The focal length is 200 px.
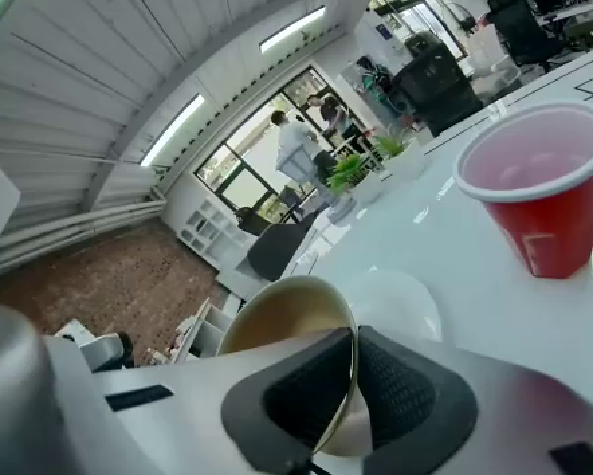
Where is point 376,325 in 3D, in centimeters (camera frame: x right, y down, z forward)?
(6.1, 7.2, 14.7)

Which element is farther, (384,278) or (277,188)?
(277,188)

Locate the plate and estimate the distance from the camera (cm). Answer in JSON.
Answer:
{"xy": [407, 294], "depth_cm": 13.5}

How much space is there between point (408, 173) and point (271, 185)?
4339 millimetres

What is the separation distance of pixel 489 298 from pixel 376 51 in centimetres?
569.1

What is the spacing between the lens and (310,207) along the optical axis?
376.5 cm

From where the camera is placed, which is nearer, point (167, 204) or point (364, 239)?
point (364, 239)

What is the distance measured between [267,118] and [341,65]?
2.050 meters

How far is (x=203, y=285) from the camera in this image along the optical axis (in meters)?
3.726

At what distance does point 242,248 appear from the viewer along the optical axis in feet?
13.668

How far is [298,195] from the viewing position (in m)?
3.748

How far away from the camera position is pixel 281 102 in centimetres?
401.9

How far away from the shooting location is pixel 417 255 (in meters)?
0.169

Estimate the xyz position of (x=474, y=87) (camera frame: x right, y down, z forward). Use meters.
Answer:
(1.463, -1.340, 1.068)

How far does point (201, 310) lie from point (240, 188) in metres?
2.820

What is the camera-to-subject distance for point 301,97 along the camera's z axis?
399.2 centimetres

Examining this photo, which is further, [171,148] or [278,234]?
[171,148]

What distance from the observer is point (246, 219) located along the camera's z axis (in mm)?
2370

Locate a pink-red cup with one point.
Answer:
(540, 187)
